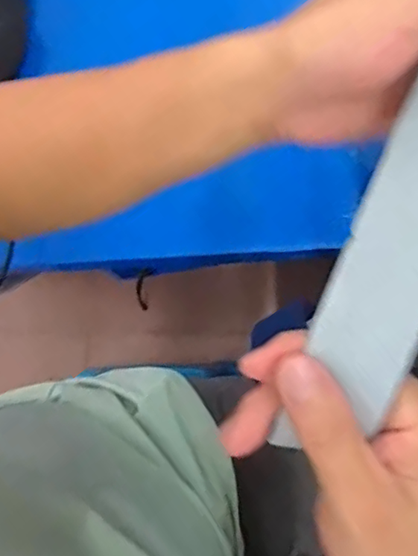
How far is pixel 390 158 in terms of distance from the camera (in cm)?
20.3

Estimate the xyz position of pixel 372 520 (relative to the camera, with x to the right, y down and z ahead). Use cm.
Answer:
(6.2, 8.9, 20.5)

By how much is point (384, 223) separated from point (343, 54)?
67mm

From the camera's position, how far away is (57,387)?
0.509 metres

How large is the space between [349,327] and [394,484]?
59mm

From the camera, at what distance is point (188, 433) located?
1.624 ft

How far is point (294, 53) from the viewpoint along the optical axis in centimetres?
20.4

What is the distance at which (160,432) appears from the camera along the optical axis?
0.493 metres

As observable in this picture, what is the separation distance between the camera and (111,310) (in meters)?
1.078

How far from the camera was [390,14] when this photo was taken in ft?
0.606

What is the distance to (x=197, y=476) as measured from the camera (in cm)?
48.3

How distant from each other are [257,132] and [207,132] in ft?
0.077

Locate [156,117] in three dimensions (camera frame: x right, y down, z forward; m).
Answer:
(-0.023, -0.077, 0.255)

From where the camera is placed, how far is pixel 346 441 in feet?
0.675

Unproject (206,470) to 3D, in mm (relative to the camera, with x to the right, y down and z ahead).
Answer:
(2, 162, 485)
